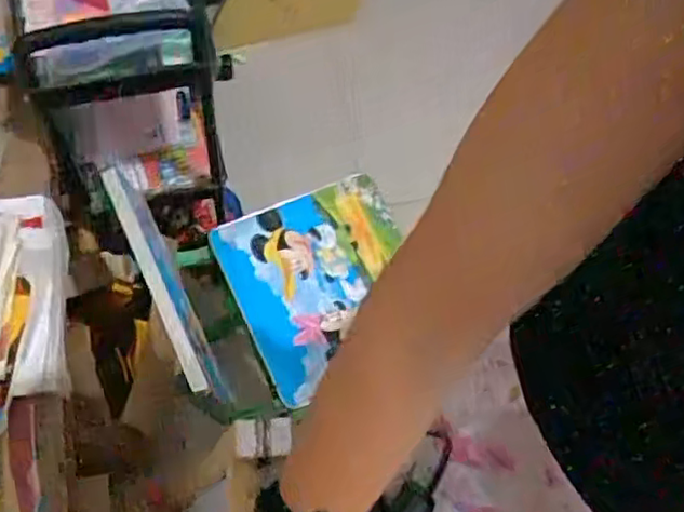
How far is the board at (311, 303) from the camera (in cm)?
103.3
